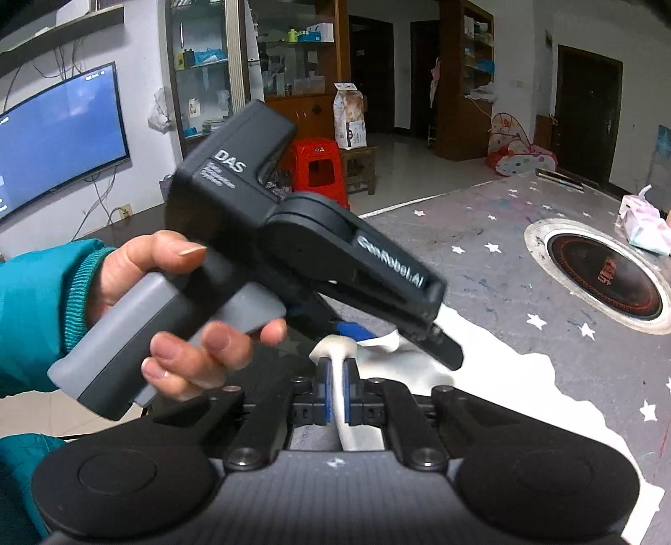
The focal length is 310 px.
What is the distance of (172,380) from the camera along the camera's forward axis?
115 millimetres

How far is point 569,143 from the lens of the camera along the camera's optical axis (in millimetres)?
3066

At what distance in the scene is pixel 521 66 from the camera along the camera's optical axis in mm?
2609

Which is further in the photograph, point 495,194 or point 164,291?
point 495,194

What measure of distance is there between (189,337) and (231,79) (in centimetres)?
164.5

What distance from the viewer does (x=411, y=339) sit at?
0.522 ft

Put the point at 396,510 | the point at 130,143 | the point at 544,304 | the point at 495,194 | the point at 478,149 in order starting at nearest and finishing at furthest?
1. the point at 396,510
2. the point at 544,304
3. the point at 495,194
4. the point at 130,143
5. the point at 478,149

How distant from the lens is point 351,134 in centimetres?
198.9

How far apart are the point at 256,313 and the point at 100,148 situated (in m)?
1.824

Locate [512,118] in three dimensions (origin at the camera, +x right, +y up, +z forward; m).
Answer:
(2.248, 2.192, 3.047)

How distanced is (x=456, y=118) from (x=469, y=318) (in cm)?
369.2

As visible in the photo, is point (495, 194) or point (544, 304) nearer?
point (544, 304)

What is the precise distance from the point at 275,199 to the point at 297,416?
90 millimetres

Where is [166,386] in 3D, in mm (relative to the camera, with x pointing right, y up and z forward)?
(-72, -41, 114)

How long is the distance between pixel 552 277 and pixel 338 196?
5.934ft

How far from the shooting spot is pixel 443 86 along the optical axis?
2.969 m

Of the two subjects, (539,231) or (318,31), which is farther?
(318,31)

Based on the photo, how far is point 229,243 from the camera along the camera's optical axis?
13.5 cm

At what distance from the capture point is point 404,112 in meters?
4.214

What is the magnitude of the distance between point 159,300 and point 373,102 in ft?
16.534

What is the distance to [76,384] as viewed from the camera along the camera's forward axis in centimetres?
9.8

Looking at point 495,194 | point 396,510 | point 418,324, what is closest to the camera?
point 396,510

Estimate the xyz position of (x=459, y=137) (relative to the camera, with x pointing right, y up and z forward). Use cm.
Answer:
(149.1, 184.8, 322.7)
